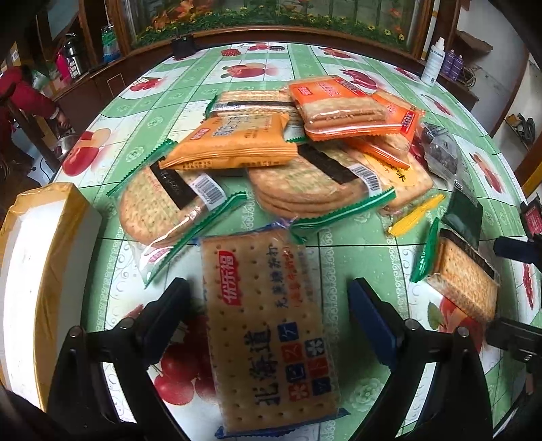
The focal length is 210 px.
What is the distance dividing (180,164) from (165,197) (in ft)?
0.085

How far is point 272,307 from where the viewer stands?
9.1 cm

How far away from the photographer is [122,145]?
185 millimetres

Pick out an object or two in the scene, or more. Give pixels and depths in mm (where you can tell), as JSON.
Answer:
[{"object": "white box", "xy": [41, 271]}, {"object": "blue-edged cracker pack", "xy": [268, 326], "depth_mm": 87}]

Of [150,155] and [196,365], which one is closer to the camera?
[196,365]

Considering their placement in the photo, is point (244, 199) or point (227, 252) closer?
point (227, 252)

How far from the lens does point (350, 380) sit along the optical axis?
0.086m

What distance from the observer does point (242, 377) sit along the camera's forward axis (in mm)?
74

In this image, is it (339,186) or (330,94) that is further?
(330,94)

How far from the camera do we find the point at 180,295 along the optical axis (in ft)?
0.316

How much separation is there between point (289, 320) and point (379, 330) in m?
0.041

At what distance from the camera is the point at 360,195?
0.351 feet

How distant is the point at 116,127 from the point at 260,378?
31.8cm

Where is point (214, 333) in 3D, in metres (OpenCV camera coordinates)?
(-0.025, 0.051, 0.084)

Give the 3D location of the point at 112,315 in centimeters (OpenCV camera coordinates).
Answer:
(-10.4, 6.1, 10.0)

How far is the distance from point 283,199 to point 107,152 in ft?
0.730

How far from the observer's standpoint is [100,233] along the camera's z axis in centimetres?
12.9

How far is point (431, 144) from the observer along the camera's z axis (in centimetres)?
14.2
